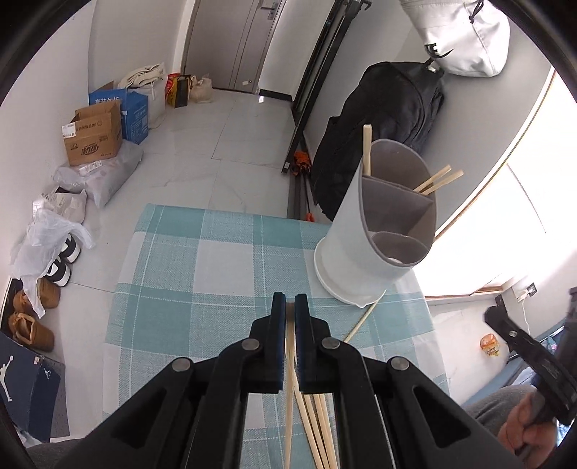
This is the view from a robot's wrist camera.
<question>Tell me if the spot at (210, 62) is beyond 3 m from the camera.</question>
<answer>Nope</answer>
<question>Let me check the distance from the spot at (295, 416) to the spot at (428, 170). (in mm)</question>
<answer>About 308 mm</answer>
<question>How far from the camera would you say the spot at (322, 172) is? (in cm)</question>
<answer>About 58.5 cm</answer>
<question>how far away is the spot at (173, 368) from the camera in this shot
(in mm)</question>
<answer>About 62 mm</answer>
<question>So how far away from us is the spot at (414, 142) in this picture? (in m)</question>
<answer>About 0.372 m</answer>
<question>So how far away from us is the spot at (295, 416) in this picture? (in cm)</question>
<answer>About 17.5 cm</answer>
